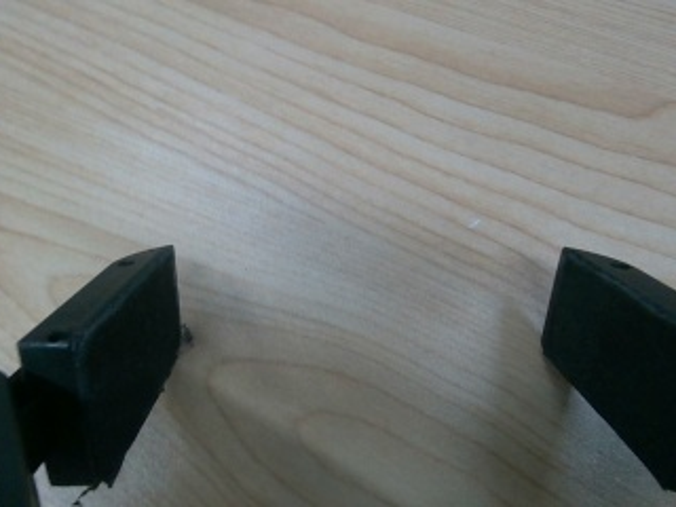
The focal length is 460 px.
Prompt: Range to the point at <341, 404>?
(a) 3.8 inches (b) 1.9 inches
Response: (a)

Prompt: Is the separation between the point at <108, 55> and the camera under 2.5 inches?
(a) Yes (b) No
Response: (b)

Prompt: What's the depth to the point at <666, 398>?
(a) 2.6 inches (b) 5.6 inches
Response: (a)

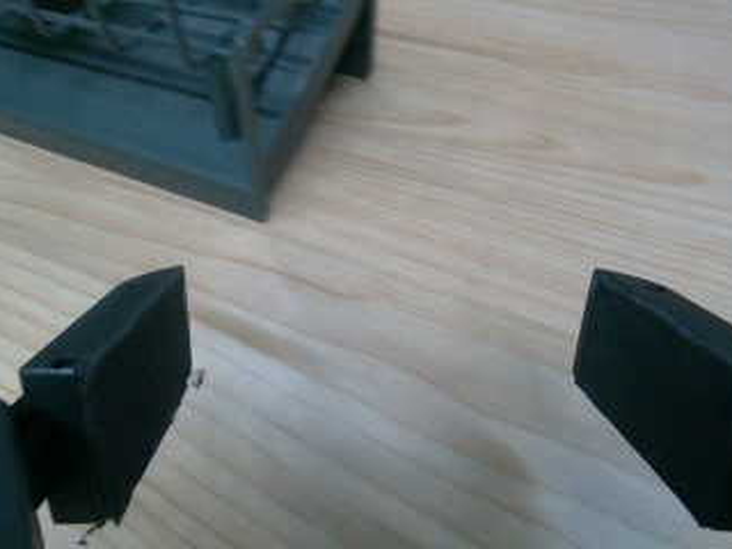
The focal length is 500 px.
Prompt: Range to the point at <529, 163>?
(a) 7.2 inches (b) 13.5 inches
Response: (a)

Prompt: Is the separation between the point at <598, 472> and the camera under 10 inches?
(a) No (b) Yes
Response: (b)

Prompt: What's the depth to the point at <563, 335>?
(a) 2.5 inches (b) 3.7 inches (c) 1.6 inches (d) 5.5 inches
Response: (d)

